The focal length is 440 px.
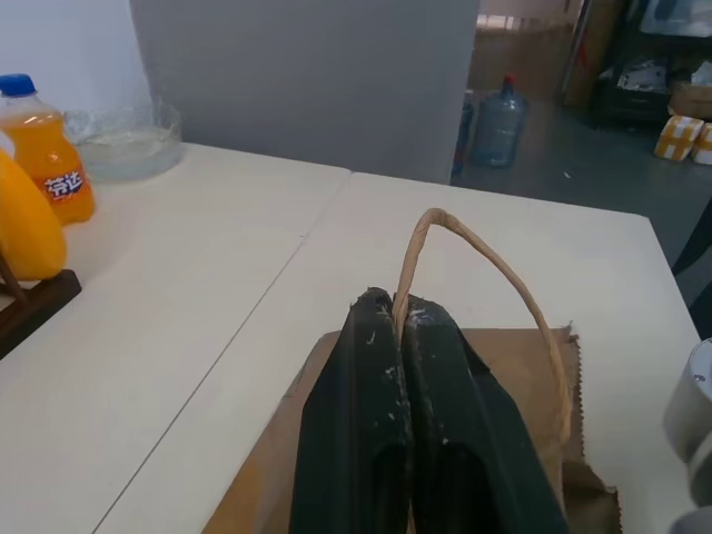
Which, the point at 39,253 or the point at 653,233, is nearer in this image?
the point at 39,253

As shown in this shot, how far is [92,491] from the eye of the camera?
27.4cm

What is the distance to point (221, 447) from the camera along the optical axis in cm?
29.9

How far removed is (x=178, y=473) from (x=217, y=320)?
0.465 feet

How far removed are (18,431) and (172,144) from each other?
0.47 meters

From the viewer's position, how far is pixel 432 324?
2.99 inches

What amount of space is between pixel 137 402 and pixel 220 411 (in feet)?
0.21

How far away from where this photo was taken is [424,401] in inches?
2.43

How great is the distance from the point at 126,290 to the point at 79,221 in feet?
0.53

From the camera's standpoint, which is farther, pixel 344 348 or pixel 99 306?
pixel 99 306

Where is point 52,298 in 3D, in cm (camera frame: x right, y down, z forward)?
(-27.4, 2.6, 40.0)

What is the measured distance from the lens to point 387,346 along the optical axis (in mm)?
71

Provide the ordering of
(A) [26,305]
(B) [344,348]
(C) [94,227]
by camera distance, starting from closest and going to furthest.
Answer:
(B) [344,348] < (A) [26,305] < (C) [94,227]

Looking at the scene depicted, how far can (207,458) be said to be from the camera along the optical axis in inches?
11.51

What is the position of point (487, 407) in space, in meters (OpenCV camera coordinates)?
(0.019, 0.020, 0.064)

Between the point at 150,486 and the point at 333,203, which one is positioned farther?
the point at 333,203

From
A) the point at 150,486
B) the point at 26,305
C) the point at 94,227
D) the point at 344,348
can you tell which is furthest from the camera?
the point at 94,227

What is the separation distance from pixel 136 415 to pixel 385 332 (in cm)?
30.8

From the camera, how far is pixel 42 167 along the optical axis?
475mm

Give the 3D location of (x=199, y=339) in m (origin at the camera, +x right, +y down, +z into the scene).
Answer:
(-0.133, 0.059, 0.378)

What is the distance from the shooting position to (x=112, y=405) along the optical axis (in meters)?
0.32

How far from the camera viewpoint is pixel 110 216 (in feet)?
1.77

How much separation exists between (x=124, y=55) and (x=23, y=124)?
33.6cm
